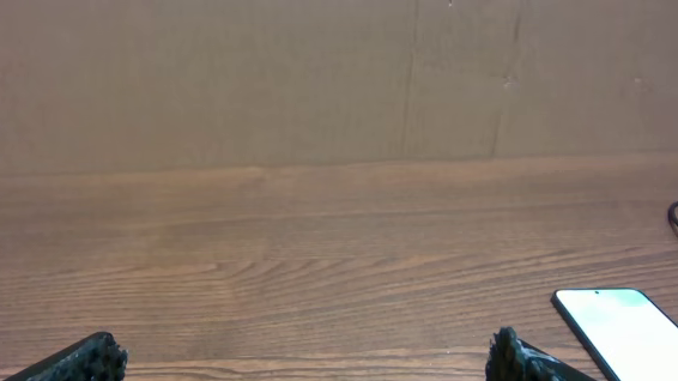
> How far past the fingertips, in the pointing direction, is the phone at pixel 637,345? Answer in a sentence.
Looking down the gripper's axis, the fingertips are behind the phone at pixel 637,345 by 145 millimeters.
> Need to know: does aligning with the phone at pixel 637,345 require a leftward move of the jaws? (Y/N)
N.
